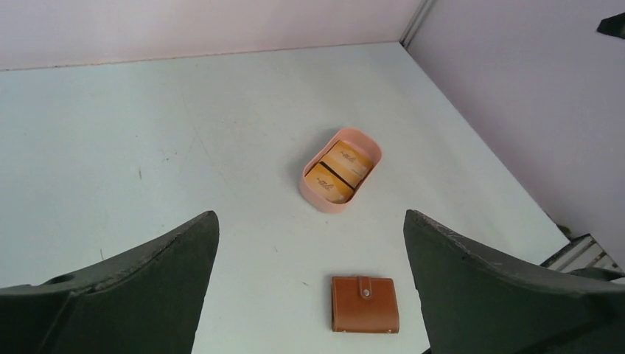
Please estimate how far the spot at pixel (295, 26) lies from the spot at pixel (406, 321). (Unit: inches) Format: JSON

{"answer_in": 26.5}

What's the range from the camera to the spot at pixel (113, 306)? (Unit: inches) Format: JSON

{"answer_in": 2.8}

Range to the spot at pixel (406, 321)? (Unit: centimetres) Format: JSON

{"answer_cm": 50.2}

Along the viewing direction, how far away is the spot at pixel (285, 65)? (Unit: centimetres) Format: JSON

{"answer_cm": 75.3}

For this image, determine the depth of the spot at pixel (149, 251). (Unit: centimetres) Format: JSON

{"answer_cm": 9.4}

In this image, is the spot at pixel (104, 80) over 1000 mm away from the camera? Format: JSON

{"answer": false}

